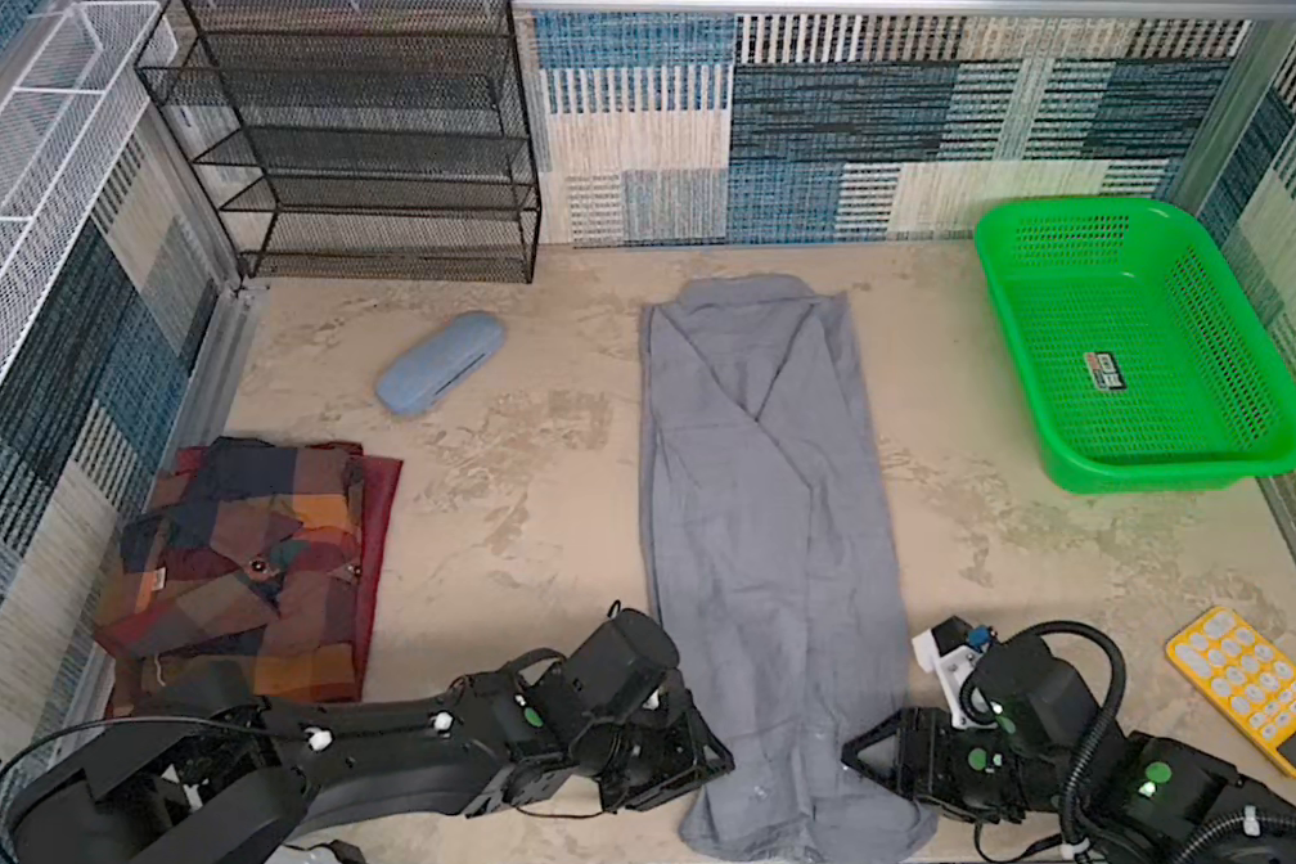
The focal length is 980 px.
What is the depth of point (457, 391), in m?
1.094
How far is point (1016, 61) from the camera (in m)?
1.079
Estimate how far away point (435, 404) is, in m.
1.085
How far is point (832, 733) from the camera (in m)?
0.842
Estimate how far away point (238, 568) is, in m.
0.897
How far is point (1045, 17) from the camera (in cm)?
103.8
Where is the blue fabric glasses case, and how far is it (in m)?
(464, 343), 1.113 m
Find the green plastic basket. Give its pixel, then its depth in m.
(1137, 364), 1.115 m
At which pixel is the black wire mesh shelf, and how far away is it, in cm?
(338, 135), 113.8 cm
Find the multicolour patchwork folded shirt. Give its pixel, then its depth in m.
(166, 554), 0.919 m
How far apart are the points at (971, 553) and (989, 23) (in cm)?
56.0
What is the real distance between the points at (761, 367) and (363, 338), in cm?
47.3
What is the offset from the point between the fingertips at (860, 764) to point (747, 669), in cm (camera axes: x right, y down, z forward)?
-9.0, -6.1, 5.9
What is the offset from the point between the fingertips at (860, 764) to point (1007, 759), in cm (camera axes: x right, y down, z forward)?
8.3, -5.3, -11.5
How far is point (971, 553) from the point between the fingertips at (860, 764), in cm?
25.0
